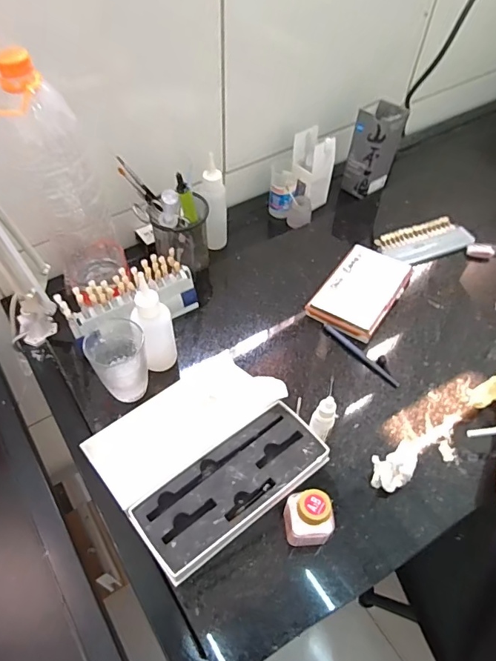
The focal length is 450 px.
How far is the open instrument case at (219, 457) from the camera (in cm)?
49.6
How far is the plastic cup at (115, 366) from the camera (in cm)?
54.0
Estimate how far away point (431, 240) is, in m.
0.693
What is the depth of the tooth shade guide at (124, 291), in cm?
58.6
